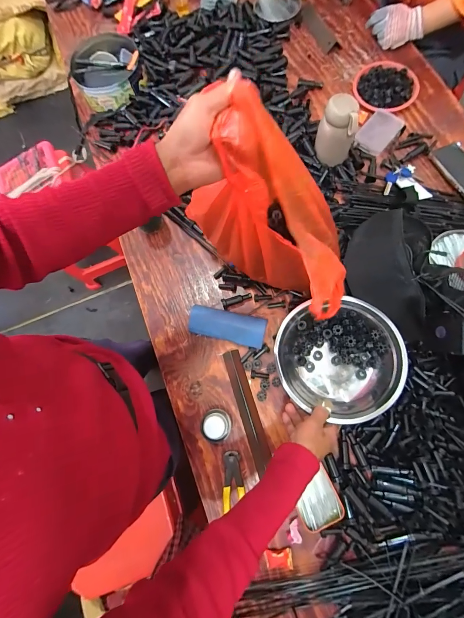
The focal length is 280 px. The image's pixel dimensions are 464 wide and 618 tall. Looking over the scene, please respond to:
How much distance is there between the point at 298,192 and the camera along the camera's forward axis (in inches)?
16.12

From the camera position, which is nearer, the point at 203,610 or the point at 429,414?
the point at 203,610

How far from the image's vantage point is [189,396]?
1.953 feet

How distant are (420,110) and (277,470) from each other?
89.4cm

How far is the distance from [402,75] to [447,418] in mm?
837

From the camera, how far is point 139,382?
466 mm

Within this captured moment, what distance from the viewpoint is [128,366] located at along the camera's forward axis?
18.37 inches

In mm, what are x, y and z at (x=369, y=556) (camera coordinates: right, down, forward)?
(236, 424, 480)

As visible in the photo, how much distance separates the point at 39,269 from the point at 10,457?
0.218m

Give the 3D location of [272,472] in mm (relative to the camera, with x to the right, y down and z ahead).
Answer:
(59, 234, 407)

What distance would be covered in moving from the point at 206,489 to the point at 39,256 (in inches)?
19.59

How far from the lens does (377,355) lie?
1.736ft

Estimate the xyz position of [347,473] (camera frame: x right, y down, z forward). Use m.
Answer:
(0.214, 0.302, 0.517)

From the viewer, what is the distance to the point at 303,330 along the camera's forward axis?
567 mm

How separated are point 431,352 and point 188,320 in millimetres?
488

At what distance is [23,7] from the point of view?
5.068ft

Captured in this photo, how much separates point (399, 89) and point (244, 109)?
67.1 cm

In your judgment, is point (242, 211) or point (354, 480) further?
point (354, 480)

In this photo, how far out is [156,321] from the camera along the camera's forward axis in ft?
2.133

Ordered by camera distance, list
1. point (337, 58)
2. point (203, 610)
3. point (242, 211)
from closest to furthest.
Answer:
point (203, 610) < point (242, 211) < point (337, 58)

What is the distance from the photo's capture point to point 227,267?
64.1 centimetres

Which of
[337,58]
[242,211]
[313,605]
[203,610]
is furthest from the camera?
[337,58]

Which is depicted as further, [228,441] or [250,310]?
[250,310]
